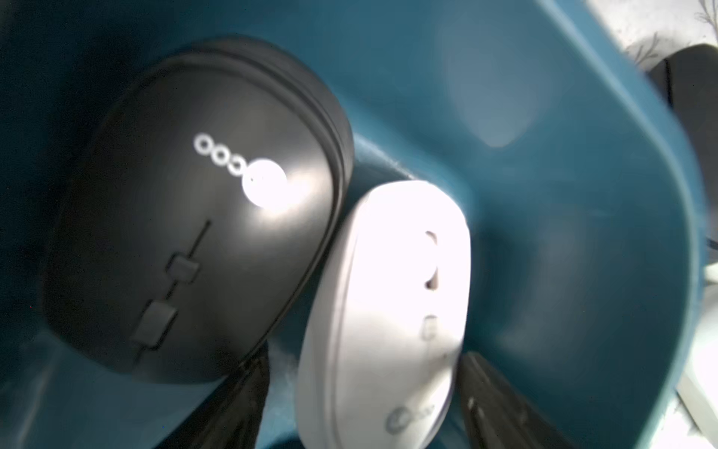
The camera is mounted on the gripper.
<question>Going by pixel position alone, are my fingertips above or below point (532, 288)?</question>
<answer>below</answer>
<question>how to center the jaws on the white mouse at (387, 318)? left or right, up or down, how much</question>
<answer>0.9 centimetres to the right; 3.0 centimetres up</answer>
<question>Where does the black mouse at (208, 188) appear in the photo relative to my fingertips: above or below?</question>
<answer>above</answer>
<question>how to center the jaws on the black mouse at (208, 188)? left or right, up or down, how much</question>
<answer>3.9 centimetres to the left; 6.6 centimetres up</answer>
